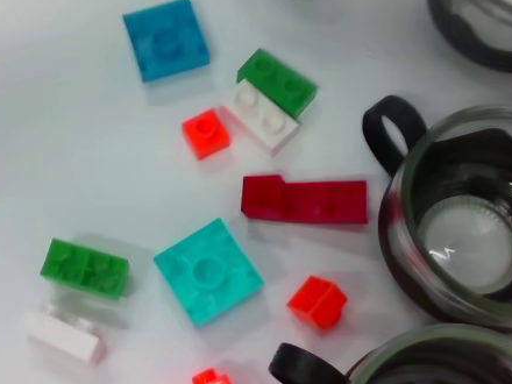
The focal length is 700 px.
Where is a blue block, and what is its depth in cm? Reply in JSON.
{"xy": [166, 37], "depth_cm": 31.2}
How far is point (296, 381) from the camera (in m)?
0.233
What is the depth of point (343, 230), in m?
0.280
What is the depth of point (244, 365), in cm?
26.3
